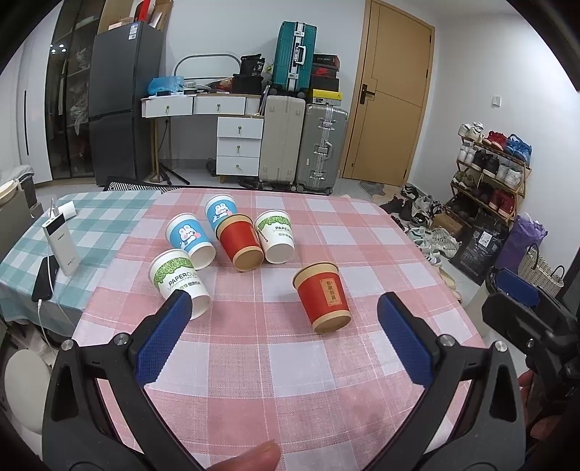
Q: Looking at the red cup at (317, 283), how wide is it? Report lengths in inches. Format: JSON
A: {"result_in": 2.3}
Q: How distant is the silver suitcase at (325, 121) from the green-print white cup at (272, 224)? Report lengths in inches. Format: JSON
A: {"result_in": 58.1}
